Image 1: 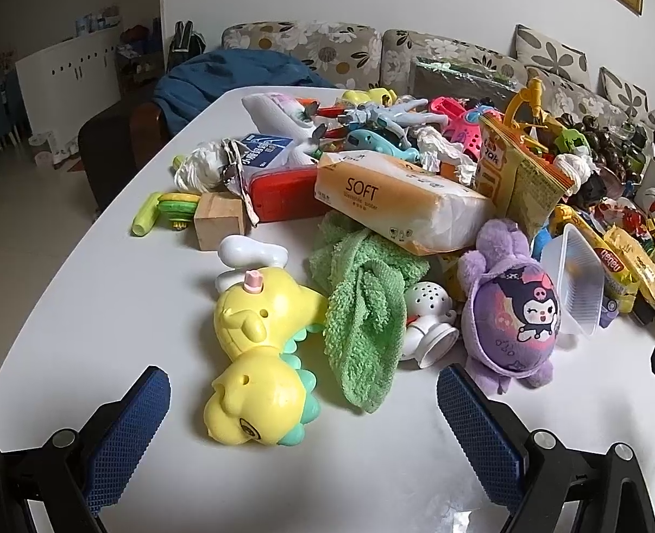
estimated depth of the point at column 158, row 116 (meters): 0.989
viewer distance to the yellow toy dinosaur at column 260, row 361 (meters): 0.142
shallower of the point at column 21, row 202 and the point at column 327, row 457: point at column 327, row 457
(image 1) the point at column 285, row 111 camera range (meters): 0.347
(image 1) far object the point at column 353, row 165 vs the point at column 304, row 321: point at column 353, row 165
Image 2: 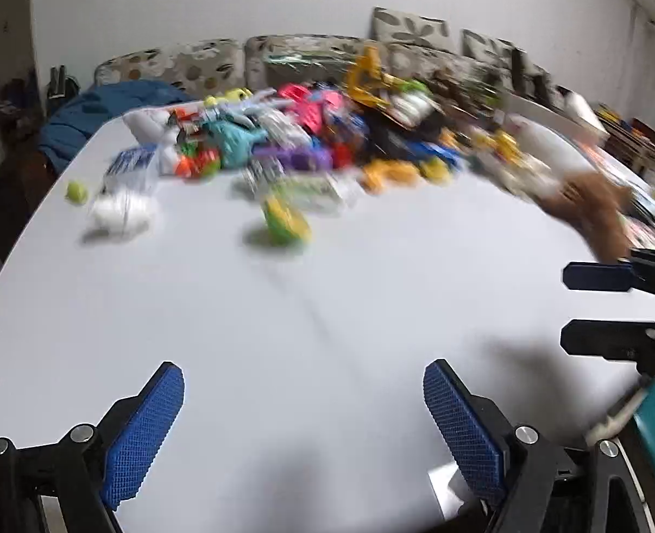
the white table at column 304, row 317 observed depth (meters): 0.224
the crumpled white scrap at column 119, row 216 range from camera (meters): 0.257
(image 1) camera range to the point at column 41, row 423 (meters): 0.143
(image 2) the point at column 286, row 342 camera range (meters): 0.207
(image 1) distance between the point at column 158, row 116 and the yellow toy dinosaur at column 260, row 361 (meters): 1.167
